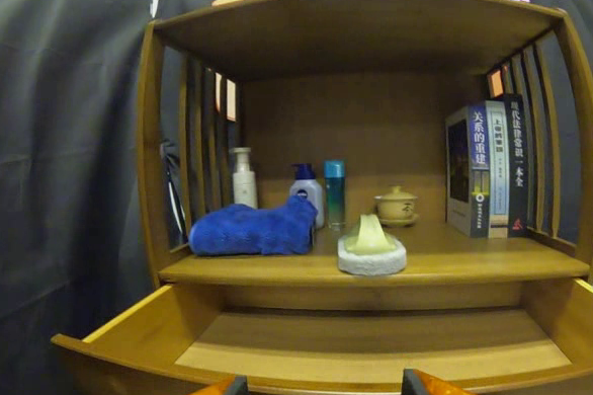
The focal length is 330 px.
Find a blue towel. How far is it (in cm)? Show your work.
Location: (241, 229)
Edges: (192, 228), (314, 224)
Apparent size = √((314 − 192)² + (228 − 224)²) = 122 px
Actual size ≈ 17.4 cm
Distance = focal length × actual size ÷ apparent size = 330 × 17.4 ÷ 122 = 47.1 cm
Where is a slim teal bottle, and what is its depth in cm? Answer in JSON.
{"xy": [336, 209], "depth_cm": 64.5}
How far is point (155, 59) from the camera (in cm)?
33.4
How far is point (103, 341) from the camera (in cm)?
24.1
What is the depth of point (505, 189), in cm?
46.1
